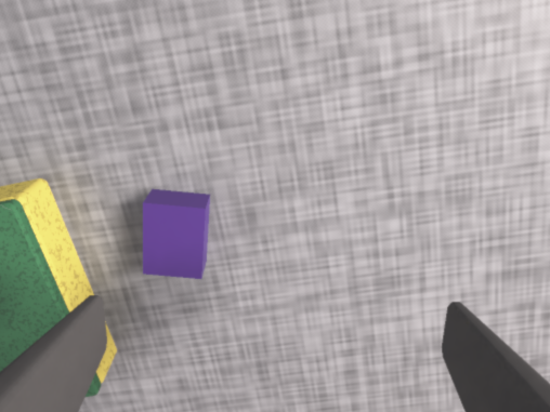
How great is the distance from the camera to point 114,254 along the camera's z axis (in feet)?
0.717

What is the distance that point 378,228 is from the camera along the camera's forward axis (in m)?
0.213

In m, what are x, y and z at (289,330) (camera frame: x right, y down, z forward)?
(0.007, 0.060, 0.235)

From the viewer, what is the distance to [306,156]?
199mm

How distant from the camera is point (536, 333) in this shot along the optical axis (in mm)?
235

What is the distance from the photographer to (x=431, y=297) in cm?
22.7

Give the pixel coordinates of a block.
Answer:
(175, 234)

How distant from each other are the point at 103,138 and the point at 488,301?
18.8 cm

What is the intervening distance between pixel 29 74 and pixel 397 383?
8.69 inches

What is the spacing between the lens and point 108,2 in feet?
0.576

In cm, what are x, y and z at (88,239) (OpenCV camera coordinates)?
(-8.3, 1.5, 21.5)

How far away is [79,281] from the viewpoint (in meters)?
0.214

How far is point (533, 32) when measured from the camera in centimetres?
18.0
